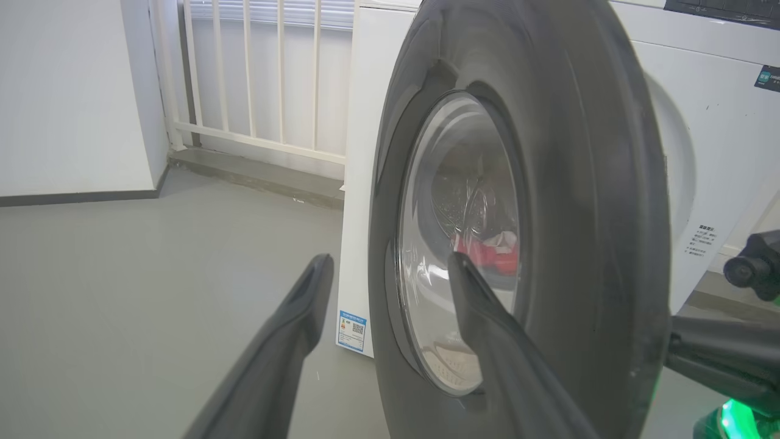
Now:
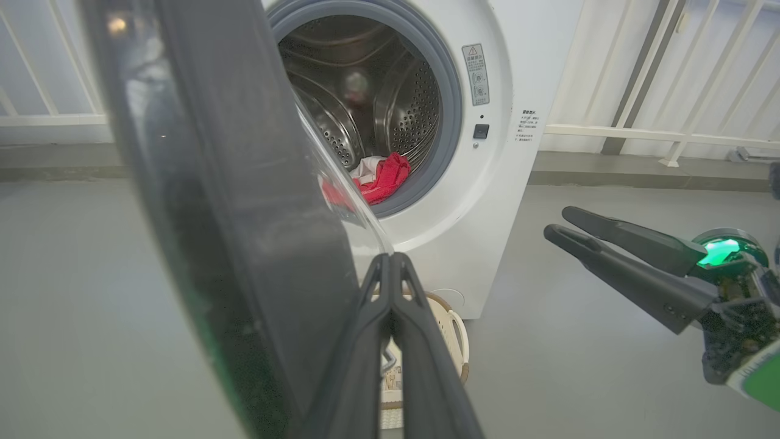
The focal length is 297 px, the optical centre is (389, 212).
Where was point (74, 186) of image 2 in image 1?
[245, 191]
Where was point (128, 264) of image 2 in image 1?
[272, 265]
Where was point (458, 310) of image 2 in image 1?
hidden
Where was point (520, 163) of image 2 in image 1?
[686, 276]
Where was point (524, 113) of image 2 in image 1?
[701, 228]
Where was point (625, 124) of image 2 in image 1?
out of view
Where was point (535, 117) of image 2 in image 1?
[713, 235]
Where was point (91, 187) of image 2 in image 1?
[257, 195]
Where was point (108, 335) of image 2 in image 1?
[246, 318]
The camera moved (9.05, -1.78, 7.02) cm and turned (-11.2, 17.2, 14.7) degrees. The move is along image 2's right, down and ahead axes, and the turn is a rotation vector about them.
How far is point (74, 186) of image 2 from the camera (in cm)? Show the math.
In image 1: (245, 191)
Lens distortion: too large to triangulate
Depth by eye ≈ 116.6 cm
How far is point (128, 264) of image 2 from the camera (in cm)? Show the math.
In image 1: (272, 265)
Lens distortion: too large to triangulate
Depth by eye ≈ 81.1 cm
